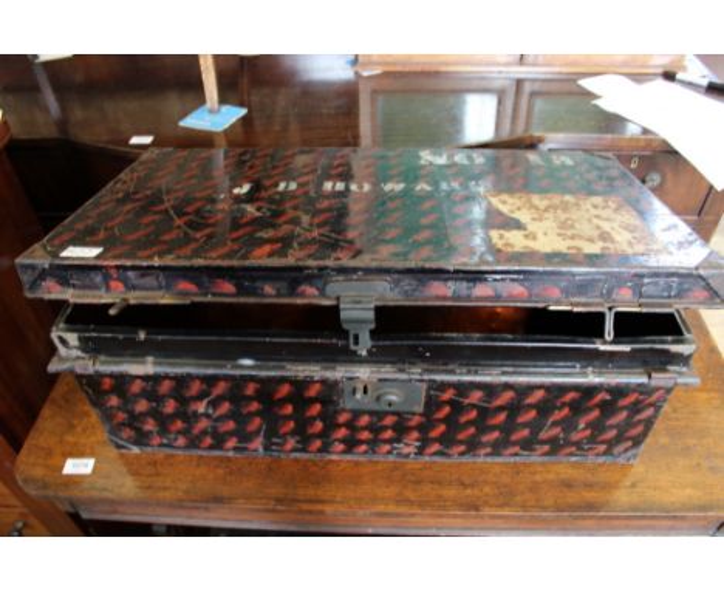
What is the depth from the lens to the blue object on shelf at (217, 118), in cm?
126.1
